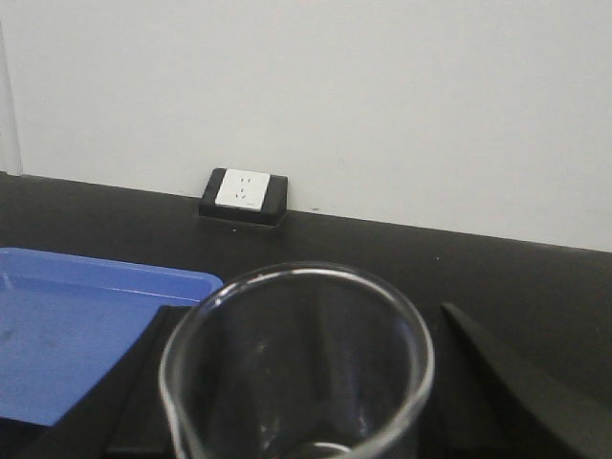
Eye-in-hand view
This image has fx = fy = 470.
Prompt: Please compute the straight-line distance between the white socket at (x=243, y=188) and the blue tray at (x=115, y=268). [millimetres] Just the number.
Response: 320

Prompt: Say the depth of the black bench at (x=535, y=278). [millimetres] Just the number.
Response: 732

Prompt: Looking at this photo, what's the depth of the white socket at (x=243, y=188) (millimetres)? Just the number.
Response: 878

